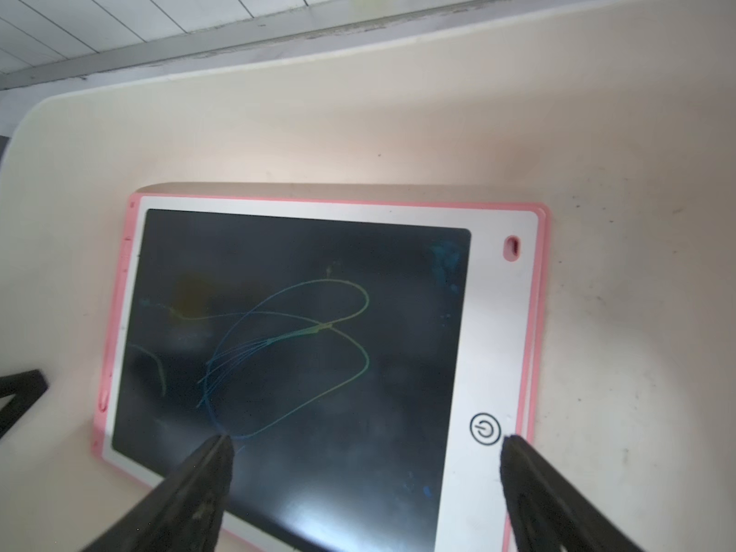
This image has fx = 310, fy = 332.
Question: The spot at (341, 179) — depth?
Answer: 173 millimeters.

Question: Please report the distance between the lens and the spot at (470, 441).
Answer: 138 millimeters.

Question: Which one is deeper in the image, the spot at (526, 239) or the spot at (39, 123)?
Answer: The spot at (39, 123).

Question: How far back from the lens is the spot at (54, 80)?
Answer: 344 millimeters.

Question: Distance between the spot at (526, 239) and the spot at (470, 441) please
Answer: 87 millimeters.

